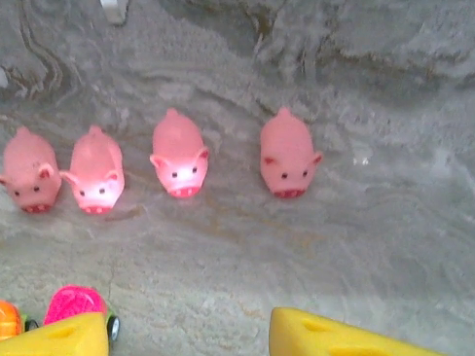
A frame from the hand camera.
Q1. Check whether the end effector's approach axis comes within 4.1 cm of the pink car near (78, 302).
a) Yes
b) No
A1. b) No

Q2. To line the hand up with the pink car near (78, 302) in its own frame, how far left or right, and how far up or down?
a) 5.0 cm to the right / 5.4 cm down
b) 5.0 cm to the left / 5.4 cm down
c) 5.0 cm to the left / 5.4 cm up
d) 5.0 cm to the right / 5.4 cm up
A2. b) 5.0 cm to the left / 5.4 cm down

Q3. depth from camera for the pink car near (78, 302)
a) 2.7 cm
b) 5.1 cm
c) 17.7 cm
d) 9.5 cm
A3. c) 17.7 cm

